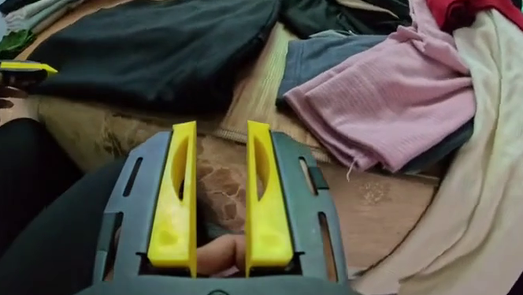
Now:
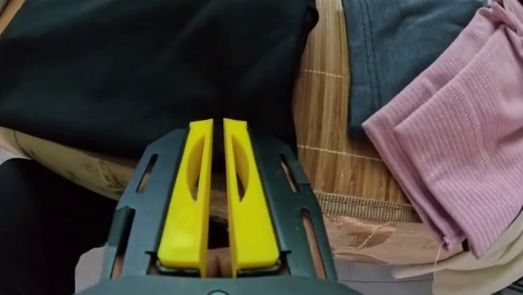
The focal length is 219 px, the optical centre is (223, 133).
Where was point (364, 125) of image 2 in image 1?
[284, 95]
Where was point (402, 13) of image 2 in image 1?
[326, 45]
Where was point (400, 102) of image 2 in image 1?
[311, 83]
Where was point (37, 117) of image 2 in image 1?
[69, 83]
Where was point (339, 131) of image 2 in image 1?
[270, 104]
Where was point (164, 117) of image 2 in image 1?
[160, 84]
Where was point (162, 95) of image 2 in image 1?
[163, 75]
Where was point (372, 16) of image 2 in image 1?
[305, 48]
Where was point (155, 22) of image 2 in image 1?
[169, 43]
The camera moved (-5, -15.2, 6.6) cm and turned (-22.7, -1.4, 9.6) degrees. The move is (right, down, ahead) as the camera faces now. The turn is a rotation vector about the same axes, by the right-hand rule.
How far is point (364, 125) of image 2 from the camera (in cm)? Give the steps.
Same point in image 1: (284, 95)
Lens distortion: too large to triangulate
Depth by eye ≈ 15.9 cm
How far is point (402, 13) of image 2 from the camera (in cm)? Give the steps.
Same point in image 1: (326, 45)
Lens distortion: too large to triangulate
Depth by eye ≈ 16.2 cm
